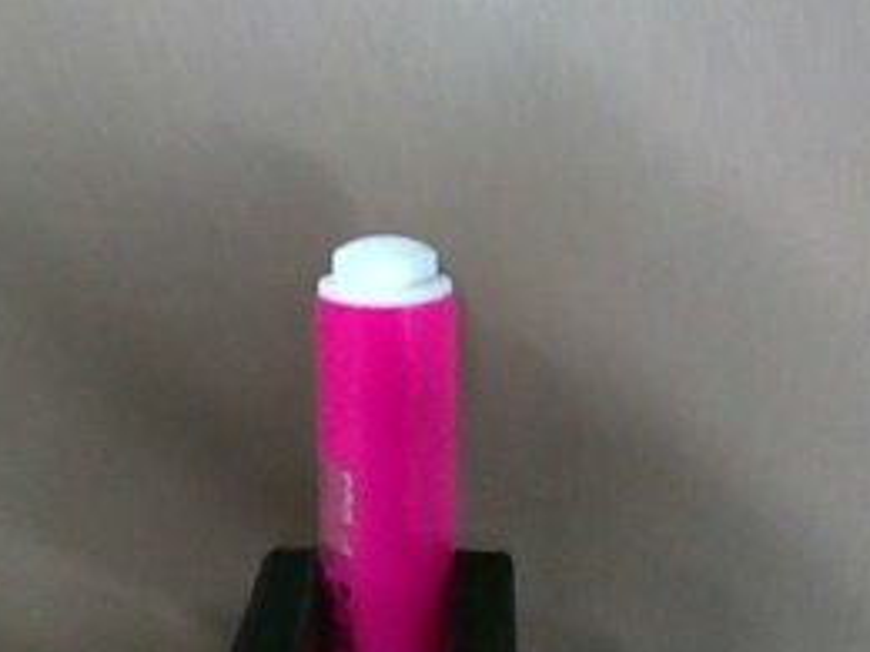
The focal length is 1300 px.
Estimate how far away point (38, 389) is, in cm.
17.1
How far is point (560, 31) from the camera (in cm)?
16.8
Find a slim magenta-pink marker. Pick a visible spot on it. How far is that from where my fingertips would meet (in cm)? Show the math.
Where the fingertips would meet: at (384, 631), depth ≈ 16.4 cm
Slim magenta-pink marker: at (383, 312), depth ≈ 13.6 cm
Ahead = object depth − fingertip depth = 13.6 − 16.4 = -2.8 cm
Right of the fingertips ≈ 0.2 cm
Down from the fingertips ≈ -4.4 cm
Straight-line distance = √(ahead² + right² + down²) = √((-2.8)² + 0.2² + (-4.4)²) = 5.2 cm
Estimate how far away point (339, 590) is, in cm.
14.3
